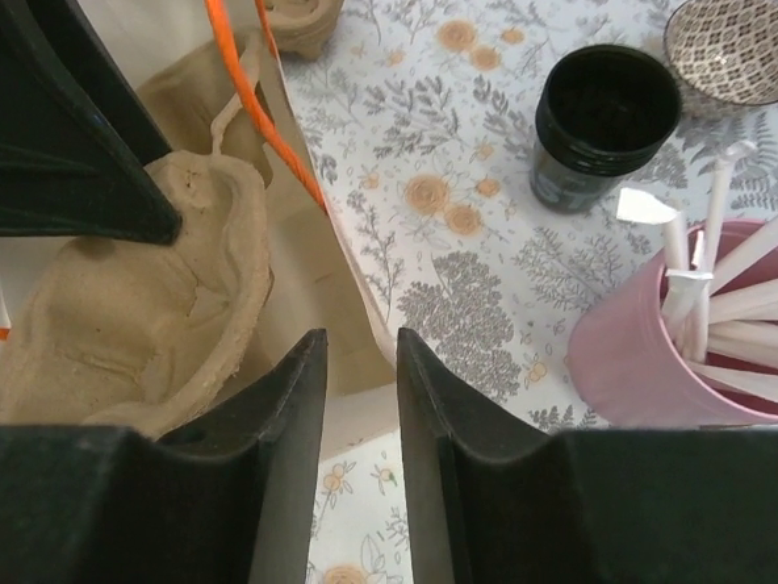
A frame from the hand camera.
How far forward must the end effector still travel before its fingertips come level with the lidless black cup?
27.3 cm.

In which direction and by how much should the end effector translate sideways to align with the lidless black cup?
Right 18.9 cm.

